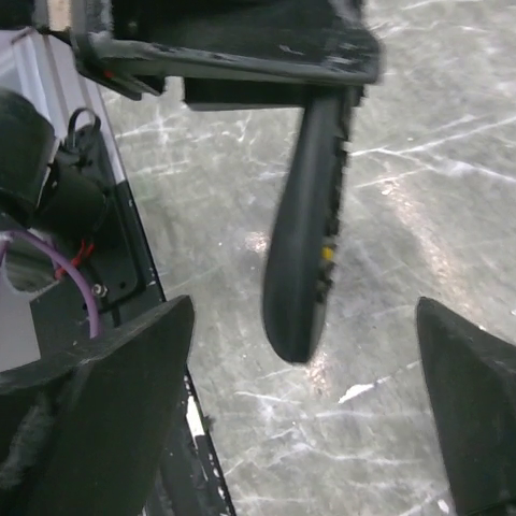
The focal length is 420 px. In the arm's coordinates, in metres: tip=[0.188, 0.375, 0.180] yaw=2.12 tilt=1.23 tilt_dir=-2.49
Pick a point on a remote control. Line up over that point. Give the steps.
Remote control: pixel (304, 237)
Going straight down, the gripper lands at: (302, 307)
Gap right in the picture ≈ 0.006 m
Gap up in the picture ≈ 0.021 m
Picture right, in the arm's axes = (cos(yaw), sin(yaw)) = (cos(2.12), sin(2.12)) = (-0.522, 0.853)
Picture up, in the arm's axes = (-sin(yaw), cos(yaw)) = (-0.853, -0.522)
Move = gap right × picture right + gap up × picture up = 0.006 × (-0.522, 0.853) + 0.021 × (-0.853, -0.522) = (-0.021, -0.006) m
New position = tip + move = (0.188, 0.375) + (-0.021, -0.006) = (0.167, 0.369) m
Length of the move = √((-0.021)² + (-0.006)²) = 0.022 m
Lined up already (within 0.02 m)? 0.022 ≥ 0.02, so no
